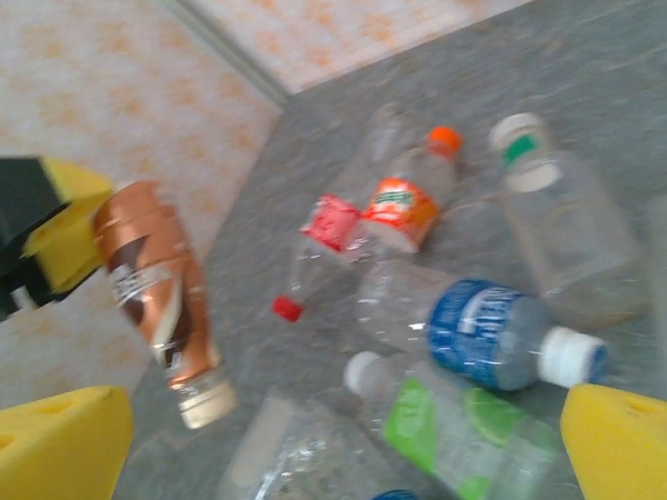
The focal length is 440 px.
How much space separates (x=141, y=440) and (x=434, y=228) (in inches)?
18.66

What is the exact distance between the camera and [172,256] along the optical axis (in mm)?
282

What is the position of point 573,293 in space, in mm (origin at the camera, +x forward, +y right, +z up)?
(232, 130, -24)

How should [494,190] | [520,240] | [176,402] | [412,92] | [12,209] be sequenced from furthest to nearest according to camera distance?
[176,402], [412,92], [494,190], [520,240], [12,209]

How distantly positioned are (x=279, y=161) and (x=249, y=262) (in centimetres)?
18.8

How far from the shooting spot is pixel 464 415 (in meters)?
0.23

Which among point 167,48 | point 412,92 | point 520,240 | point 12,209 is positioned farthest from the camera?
point 167,48

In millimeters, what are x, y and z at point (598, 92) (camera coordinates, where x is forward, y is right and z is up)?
(338, 213, 126)

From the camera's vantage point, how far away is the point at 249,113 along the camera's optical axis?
32.32 inches

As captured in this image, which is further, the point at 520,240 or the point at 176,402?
the point at 176,402

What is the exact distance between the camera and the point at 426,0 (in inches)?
20.90

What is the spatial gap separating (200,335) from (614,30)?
41.1 centimetres

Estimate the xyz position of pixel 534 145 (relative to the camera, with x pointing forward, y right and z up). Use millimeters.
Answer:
(300, 141, 74)

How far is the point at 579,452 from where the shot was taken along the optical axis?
88 millimetres

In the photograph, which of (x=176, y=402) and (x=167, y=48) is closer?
(x=176, y=402)

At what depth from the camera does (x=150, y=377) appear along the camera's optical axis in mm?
650

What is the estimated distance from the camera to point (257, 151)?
84.0cm

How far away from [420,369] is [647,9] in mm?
347

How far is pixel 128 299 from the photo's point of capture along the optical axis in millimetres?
274

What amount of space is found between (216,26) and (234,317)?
51.3 cm

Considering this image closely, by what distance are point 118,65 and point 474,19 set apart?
20.98 inches

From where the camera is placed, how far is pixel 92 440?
0.08 metres

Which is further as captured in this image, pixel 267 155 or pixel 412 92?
pixel 267 155
